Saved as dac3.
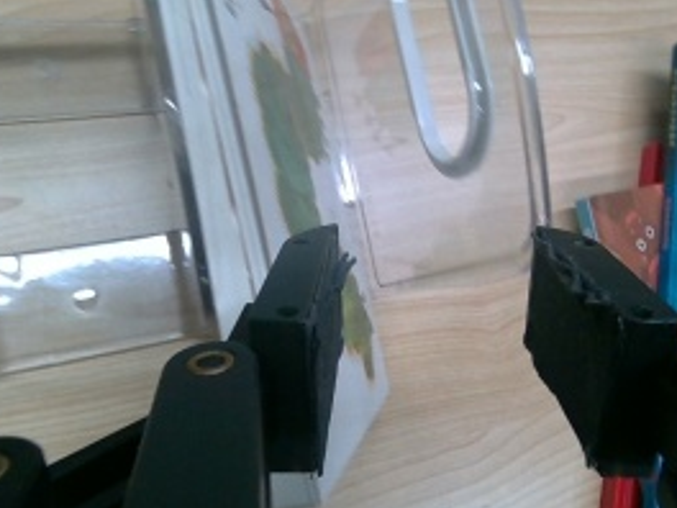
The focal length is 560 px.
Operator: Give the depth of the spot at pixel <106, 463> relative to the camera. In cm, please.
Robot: approx. 7.2 cm
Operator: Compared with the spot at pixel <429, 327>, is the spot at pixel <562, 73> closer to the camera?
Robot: no
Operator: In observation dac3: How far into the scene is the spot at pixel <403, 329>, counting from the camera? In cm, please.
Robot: approx. 27.0 cm
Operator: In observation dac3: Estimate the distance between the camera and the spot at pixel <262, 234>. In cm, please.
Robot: approx. 14.6 cm
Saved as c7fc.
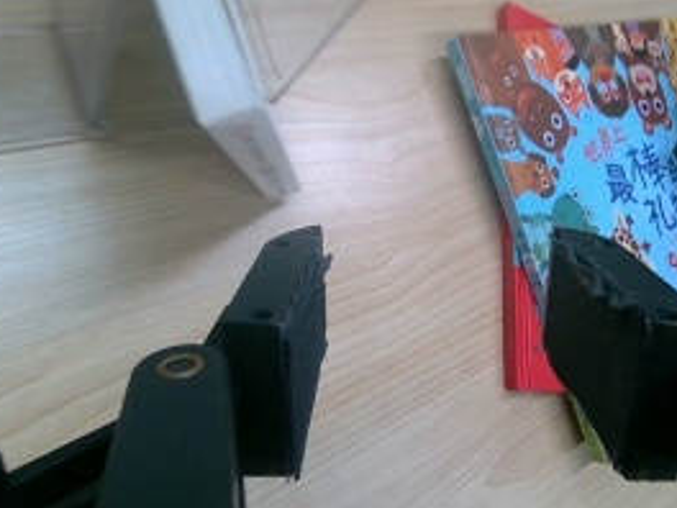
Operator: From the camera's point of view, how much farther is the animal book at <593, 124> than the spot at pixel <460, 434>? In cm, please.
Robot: approx. 6.7 cm
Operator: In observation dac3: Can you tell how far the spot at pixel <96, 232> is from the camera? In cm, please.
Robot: approx. 24.2 cm
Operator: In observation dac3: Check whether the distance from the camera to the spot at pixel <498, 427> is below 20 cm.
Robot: no
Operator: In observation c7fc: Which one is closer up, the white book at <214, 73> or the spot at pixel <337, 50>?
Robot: the white book at <214, 73>
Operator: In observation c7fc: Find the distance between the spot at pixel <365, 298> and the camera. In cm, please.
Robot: approx. 27.7 cm
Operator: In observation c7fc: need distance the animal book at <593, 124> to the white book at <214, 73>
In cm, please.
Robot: approx. 29.7 cm
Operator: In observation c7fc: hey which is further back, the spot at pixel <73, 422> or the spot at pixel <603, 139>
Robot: the spot at pixel <603, 139>
